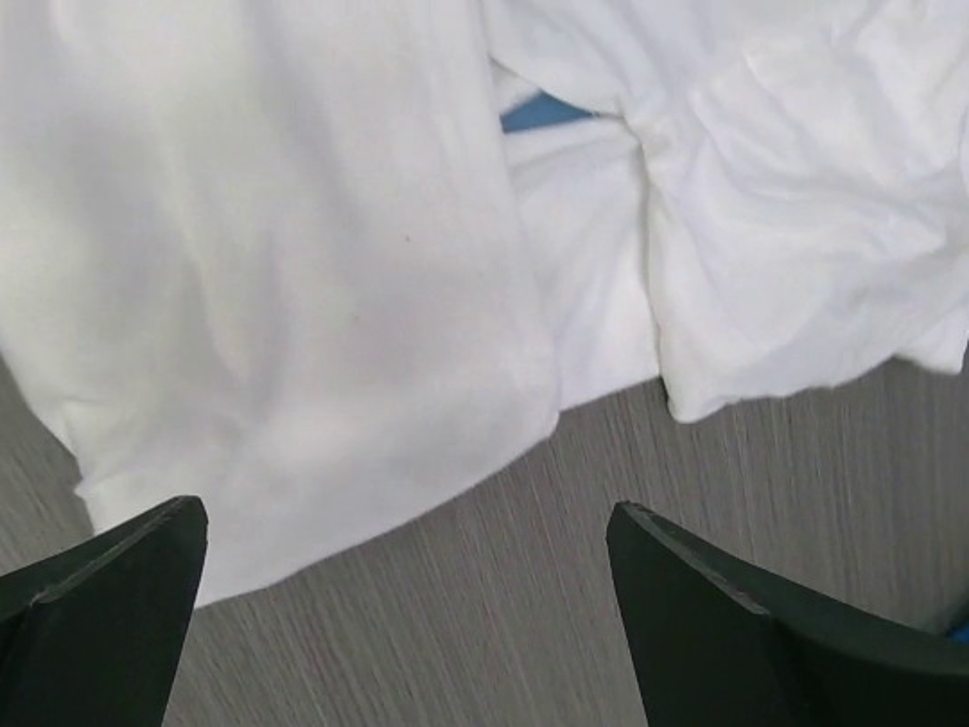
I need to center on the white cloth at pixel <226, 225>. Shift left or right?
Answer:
left
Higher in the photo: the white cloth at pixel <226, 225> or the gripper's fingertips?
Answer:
the white cloth at pixel <226, 225>
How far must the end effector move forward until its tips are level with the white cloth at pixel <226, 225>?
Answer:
about 9.4 cm
